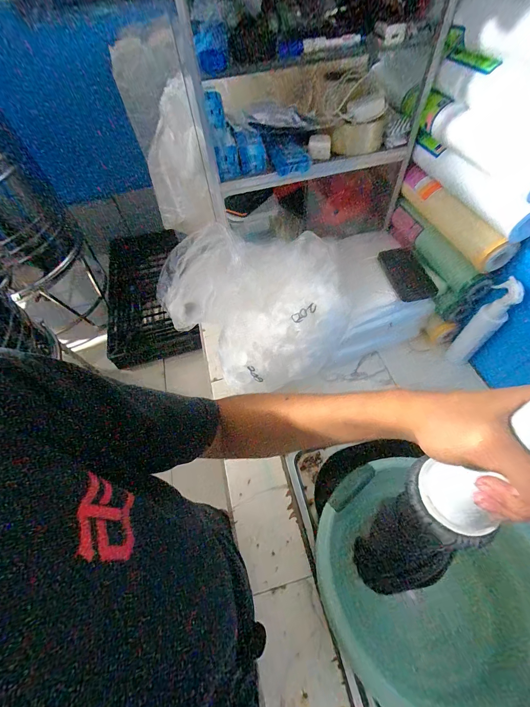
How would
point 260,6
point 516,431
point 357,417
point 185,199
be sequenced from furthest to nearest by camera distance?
point 185,199 > point 260,6 > point 357,417 > point 516,431

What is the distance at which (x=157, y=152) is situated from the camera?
0.797 meters

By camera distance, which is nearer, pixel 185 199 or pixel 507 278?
pixel 507 278

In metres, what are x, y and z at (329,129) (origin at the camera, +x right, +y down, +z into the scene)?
(0.122, -0.425, 0.554)

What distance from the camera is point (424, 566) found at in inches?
16.81

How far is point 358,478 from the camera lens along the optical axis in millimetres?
547

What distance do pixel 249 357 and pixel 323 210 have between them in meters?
0.389

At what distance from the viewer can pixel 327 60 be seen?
0.491 m

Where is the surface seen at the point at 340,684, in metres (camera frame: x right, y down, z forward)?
(0.105, 0.458, 0.404)

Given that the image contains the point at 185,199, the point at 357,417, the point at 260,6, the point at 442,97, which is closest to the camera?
the point at 357,417

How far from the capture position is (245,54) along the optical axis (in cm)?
53.7

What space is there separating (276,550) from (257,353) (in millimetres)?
339

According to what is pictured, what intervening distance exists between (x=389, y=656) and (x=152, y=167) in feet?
3.681

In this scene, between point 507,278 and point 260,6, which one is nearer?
point 260,6

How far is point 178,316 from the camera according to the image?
574 millimetres

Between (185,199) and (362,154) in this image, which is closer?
(362,154)

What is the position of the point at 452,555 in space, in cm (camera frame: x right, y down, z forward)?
(27.3, 29.2, 41.8)

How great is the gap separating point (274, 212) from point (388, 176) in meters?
0.251

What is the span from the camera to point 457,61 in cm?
45.7

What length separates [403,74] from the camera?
500mm

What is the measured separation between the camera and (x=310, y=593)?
0.464 m

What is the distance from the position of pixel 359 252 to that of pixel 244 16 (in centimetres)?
48.9

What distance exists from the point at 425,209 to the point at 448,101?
0.173m
